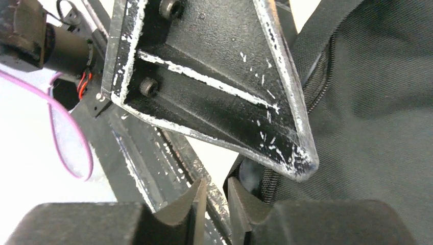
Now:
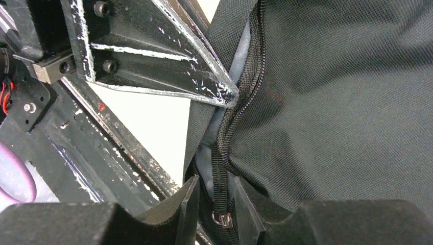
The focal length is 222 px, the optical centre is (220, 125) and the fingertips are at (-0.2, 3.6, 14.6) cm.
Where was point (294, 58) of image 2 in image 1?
[359, 85]
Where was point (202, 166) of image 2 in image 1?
[247, 171]
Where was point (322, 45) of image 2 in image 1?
[390, 75]
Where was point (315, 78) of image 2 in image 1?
[378, 106]
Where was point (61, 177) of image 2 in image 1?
[114, 162]
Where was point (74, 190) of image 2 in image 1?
[123, 175]
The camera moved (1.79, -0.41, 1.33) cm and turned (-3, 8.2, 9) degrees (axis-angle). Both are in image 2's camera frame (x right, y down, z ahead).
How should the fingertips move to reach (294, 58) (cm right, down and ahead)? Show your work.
In image 1: (359, 85)
Lens distortion: small
Without the rotation = (359, 85) rotated by (3, -8.2, -9) degrees = (312, 59)
Shift in x = 312 − 294 = 18 px
Pixels from centre = 312 − 220 = 92 px
Depth = (focal length × move right − pixels from centre × move ahead) ÷ shift = (222 × 1.79 − 92 × 1.33) ÷ 18 = (397.38 − 122.36) ÷ 18 = 275.02 ÷ 18 = 15.3 cm
Right of the camera = (x − centre x) × depth ÷ focal length = (294 − 220) × 15.3 ÷ 222 = 5.1 cm
Down from the camera = (y − centre y) × depth ÷ focal length = (58 − 125) × 15.3 ÷ 222 = -4.6 cm
Offset = (right, down, depth) − fingertips = (5.1, -4.6, 15.3) − (-0.2, 3.6, 14.6) = (5.3, -8.2, 0.7) cm
Would closing now pinch that exact spot? no
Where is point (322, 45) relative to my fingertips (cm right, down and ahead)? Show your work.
In image 1: (390, 75)
Lens distortion: small, but there's too little parallax to triangulate reliably
Estimated depth ≈ 13.9 cm
Right of the camera = (x − centre x) × depth ÷ focal length = (322 − 220) × 13.9 ÷ 222 = 6.4 cm
Down from the camera = (y − centre y) × depth ÷ focal length = (45 − 125) × 13.9 ÷ 222 = -5.0 cm
Offset = (right, down, depth) − fingertips = (6.4, -5.0, 13.9) − (-0.2, 3.6, 14.6) = (6.6, -8.6, -0.7) cm
Would closing now pinch that exact spot? no
